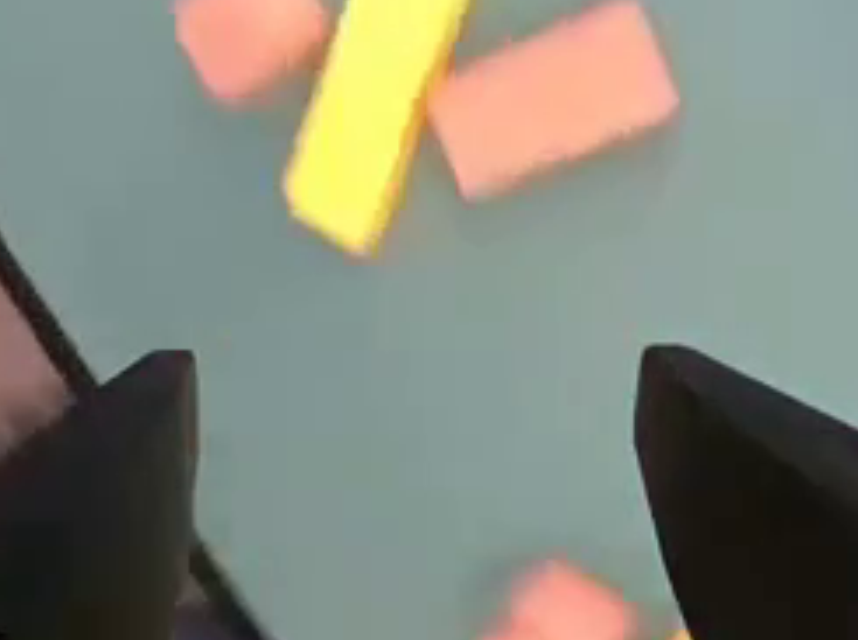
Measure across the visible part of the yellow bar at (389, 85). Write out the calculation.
Real span: about 3.1 cm
Edges: (324, 62), (426, 98)
Span in the image = sqrt((426 - 324)^2 + (98 - 62)^2) = 108 px
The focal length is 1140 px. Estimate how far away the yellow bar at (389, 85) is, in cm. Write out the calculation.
Distance from the camera = focal length * real span / span in the image = 1140 * 3.1 / 108 = 32.7 cm
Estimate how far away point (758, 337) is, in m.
0.286
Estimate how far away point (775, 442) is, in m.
0.084
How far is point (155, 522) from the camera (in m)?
0.086
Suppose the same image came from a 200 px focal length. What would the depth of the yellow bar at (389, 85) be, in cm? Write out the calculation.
Distance from the camera = focal length * real span / span in the image = 200 * 3.1 / 108 = 5.7 cm
